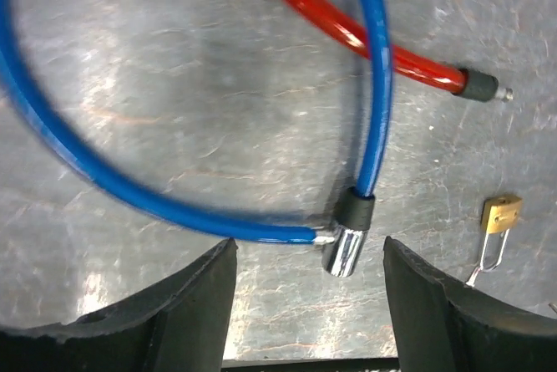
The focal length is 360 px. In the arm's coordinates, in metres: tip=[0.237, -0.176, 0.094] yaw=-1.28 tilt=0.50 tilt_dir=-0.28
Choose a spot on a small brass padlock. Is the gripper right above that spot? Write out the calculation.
Small brass padlock: pixel (503, 206)
Spot straight below the gripper: (271, 172)
Error right in the picture ≈ 0.177 m
Error up in the picture ≈ -0.044 m
Picture right, in the arm's axes = (cos(yaw), sin(yaw)) = (cos(-1.28), sin(-1.28)) = (0.287, -0.958)
Picture up, in the arm's axes = (-sin(yaw), cos(yaw)) = (0.958, 0.287)
Move = error right × picture right + error up × picture up = 0.177 × (0.287, -0.958) + (-0.044) × (0.958, 0.287) = (0.009, -0.182) m
Target = tip + move = (0.237, -0.176) + (0.009, -0.182) = (0.246, -0.358) m
Length of the move = √(0.009² + (-0.182)²) = 0.182 m
Lined up (within 0.02 m)? 0.182 ≥ 0.02, so no
